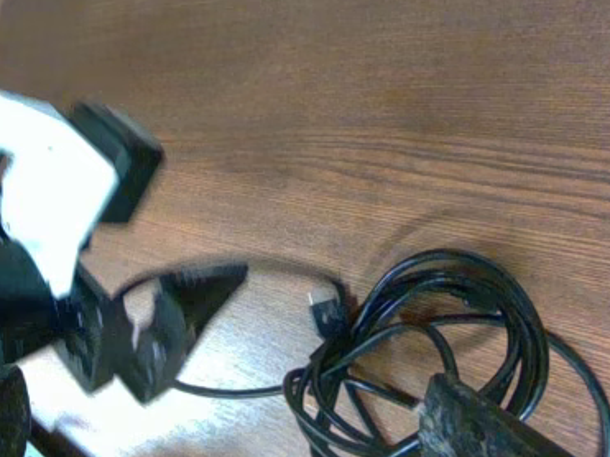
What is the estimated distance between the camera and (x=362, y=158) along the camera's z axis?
397 mm

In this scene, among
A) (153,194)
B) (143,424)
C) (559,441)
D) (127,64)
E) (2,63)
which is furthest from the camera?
(2,63)

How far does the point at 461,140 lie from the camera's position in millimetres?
357

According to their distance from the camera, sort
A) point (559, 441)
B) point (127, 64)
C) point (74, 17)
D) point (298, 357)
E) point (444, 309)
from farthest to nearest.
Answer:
point (74, 17), point (127, 64), point (298, 357), point (444, 309), point (559, 441)

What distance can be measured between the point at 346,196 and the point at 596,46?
0.572 feet

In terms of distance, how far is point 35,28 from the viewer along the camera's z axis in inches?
30.00

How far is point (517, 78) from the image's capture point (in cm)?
34.5

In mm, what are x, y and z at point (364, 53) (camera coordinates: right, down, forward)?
(44, -134, 410)

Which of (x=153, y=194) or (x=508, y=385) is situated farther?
(x=153, y=194)

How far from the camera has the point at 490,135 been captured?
348 mm

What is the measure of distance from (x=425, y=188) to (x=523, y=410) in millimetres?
143

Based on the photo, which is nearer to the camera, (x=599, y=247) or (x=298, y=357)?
(x=599, y=247)

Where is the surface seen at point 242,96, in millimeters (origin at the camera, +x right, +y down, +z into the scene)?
(-57, -120, 478)

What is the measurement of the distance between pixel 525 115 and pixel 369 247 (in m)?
0.127

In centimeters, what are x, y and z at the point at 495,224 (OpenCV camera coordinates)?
(11.2, -0.3, 33.8)

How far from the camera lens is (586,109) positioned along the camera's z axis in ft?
1.051

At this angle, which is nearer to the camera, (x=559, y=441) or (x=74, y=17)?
(x=559, y=441)

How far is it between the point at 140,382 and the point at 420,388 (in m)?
0.177

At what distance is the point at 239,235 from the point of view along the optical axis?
452 mm

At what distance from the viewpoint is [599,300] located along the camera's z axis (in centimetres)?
30.3

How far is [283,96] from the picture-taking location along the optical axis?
1.478 ft

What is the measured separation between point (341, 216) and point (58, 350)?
8.74 inches

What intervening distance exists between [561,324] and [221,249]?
0.260m
